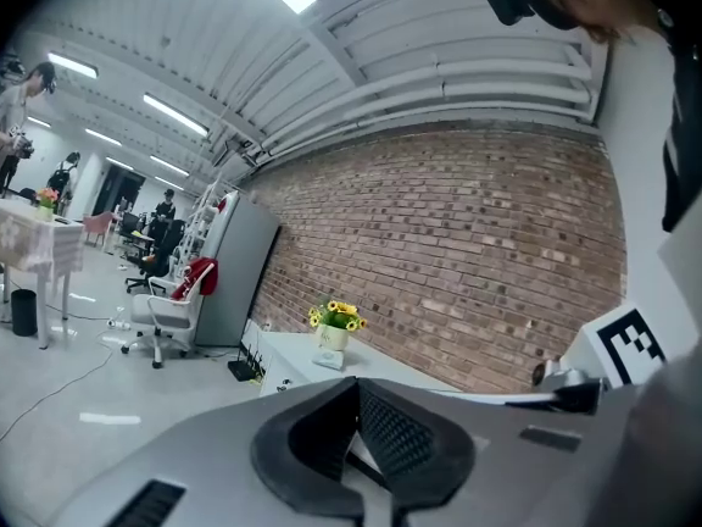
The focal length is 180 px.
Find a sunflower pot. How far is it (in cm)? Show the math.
Pixel: (334, 338)
Opposite edges: (315, 334), (346, 341)
Size in pixels = sqrt((346 - 315)^2 + (341 - 334)^2) = 32 px
Real size ≈ 11.6 cm
Distance = focal length * real size / size in pixels = 180 * 11.6 / 32 = 65.2 cm
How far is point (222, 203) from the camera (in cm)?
151.4
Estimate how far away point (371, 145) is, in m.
1.462
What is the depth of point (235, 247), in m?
1.546
